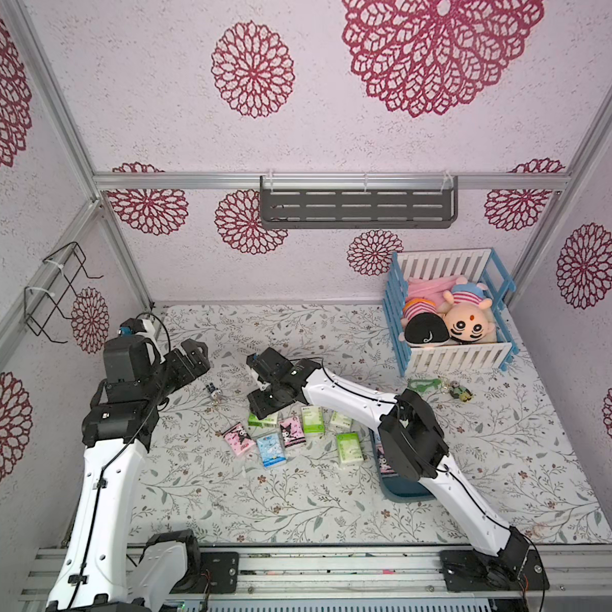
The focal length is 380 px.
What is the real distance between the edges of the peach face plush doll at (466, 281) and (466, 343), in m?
0.17
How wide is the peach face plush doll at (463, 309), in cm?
13.0
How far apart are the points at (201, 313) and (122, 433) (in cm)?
76.1
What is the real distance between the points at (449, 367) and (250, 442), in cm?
58.1
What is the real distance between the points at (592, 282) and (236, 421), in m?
0.94
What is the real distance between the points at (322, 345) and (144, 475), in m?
0.57
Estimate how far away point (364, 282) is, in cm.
123.9
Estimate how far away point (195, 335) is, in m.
1.17
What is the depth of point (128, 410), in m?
0.51
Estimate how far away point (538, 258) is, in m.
1.11
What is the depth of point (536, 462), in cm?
90.2
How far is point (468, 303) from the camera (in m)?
1.05
